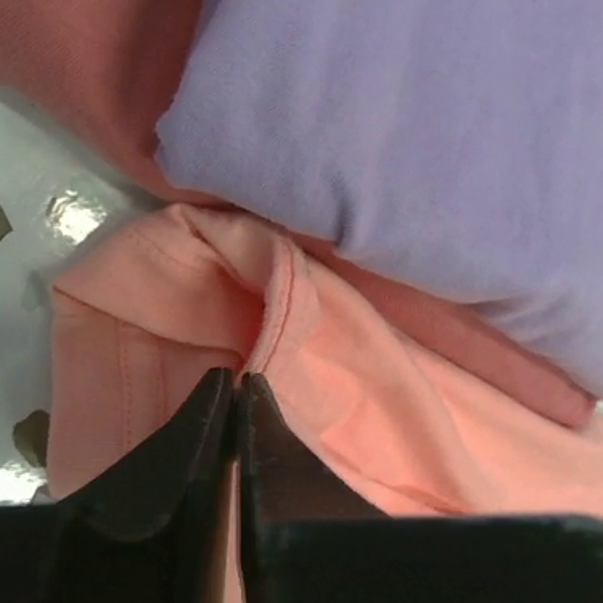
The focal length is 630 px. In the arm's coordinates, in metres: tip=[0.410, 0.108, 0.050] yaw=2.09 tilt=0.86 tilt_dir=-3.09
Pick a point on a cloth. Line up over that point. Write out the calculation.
Cloth: at (193, 290)
Spot straight below the gripper: (197, 361)
Gap right in the picture ≈ -0.002 m
Gap up in the picture ≈ 0.020 m
Picture right, in the arm's axes = (cos(yaw), sin(yaw)) = (cos(2.09), sin(2.09)) = (-0.496, 0.868)
Picture up, in the arm's axes = (-sin(yaw), cos(yaw)) = (-0.868, -0.496)
Move = gap right * picture right + gap up * picture up = -0.002 * (-0.496, 0.868) + 0.020 * (-0.868, -0.496) = (-0.016, -0.012) m
Goal = tip + move = (0.410, 0.108) + (-0.016, -0.012) = (0.394, 0.096) m
Length of the move = sqrt((-0.016)^2 + (-0.012)^2) = 0.02000 m
Lined up before moving (within 0.02 m)? 0.02000 >= 0.02, so no
